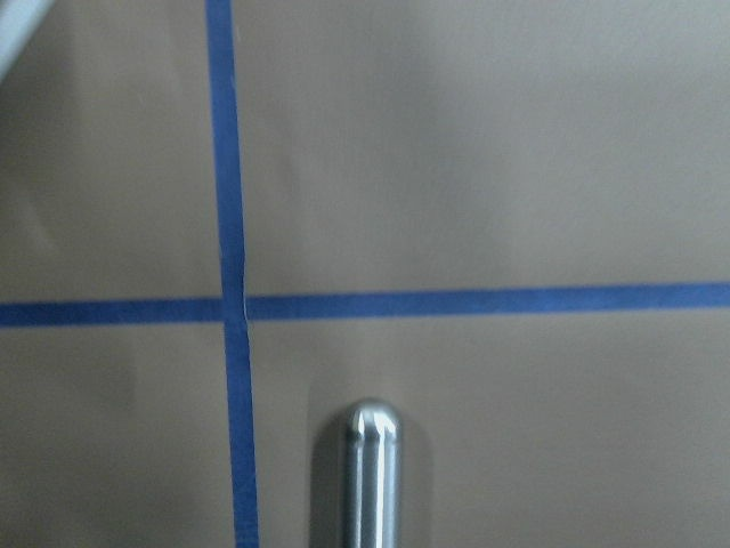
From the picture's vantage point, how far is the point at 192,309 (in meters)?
0.214

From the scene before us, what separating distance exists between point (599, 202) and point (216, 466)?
0.187 meters

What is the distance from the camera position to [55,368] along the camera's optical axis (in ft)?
0.712

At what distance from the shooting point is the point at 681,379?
0.697 feet

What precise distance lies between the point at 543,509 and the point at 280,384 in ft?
0.392

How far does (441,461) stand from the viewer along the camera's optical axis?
21.7cm

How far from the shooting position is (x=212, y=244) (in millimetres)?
212

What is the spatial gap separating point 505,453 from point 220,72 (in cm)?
19.0

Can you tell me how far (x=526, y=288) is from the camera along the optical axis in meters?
0.211

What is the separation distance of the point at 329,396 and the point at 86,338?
0.102m

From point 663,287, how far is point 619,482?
0.081m

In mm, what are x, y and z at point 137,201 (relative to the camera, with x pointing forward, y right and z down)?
(212, -91, -30)

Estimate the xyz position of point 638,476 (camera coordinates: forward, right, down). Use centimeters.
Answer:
(21.5, 11.1, 8.1)

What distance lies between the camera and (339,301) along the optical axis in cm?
21.3

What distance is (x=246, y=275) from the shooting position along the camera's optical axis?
21.3cm

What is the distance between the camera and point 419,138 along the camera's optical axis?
0.682 ft

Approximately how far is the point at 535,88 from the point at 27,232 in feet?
0.688

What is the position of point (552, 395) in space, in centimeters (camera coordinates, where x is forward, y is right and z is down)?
(21.4, 7.5, 4.8)
